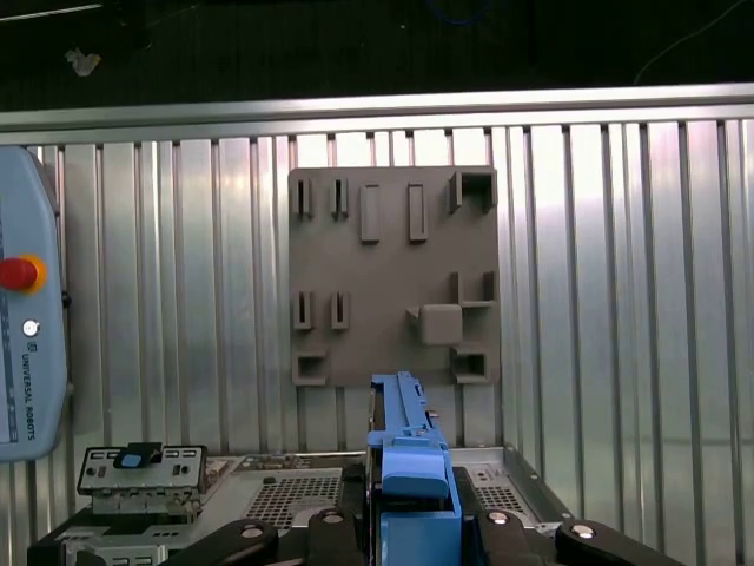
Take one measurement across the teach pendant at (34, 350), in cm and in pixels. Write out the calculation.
True size ≈ 28.5 cm
Edge pixels: (34, 156), (34, 460)
Size in pixels = 460 - 156 = 304 px
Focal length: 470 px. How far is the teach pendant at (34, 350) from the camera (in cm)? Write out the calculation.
Distance from the camera = focal length * true size / size in pixels = 470 * 28.5 / 304 = 44.1 cm
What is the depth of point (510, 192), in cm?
47.1
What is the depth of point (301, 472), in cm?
41.1
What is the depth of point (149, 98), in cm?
129.4
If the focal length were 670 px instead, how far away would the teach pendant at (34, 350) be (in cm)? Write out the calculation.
Distance from the camera = focal length * true size / size in pixels = 670 * 28.5 / 304 = 62.8 cm
